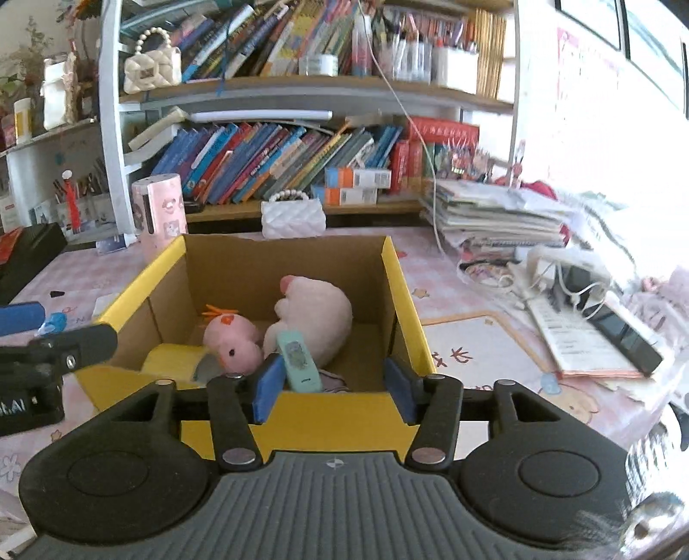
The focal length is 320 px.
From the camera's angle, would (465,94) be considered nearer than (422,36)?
No

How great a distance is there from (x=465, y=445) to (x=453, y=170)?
2.148ft

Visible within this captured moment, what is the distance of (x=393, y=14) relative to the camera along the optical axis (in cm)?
53.2

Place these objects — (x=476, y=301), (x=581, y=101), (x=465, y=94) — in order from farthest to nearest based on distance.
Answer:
(x=581, y=101) → (x=465, y=94) → (x=476, y=301)

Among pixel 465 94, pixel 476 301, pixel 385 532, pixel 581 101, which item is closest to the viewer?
pixel 385 532

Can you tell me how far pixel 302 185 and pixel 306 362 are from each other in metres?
0.56

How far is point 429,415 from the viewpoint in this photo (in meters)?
0.07

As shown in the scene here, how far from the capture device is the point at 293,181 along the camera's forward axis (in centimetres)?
72.6

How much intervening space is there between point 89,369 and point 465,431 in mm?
312

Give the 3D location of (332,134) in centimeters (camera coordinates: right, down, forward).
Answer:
(-0.1, -35.1, 68.5)

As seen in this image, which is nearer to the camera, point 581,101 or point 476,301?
point 476,301

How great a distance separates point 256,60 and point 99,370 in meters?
0.70

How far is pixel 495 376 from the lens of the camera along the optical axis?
0.32m

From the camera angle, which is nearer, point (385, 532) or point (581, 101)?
point (385, 532)

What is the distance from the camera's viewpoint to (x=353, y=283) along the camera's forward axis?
366 millimetres

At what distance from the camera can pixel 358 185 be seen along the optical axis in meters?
0.70

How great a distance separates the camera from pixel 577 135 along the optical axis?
97.0 centimetres

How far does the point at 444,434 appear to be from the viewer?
0.207 ft

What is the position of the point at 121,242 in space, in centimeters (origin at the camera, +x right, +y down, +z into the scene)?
(-46.4, -9.6, 59.2)

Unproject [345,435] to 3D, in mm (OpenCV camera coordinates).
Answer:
(8, 90, 179)

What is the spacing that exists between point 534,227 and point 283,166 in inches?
22.12

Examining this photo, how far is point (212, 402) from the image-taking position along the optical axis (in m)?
0.08

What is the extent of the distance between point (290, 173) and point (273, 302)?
1.453 feet
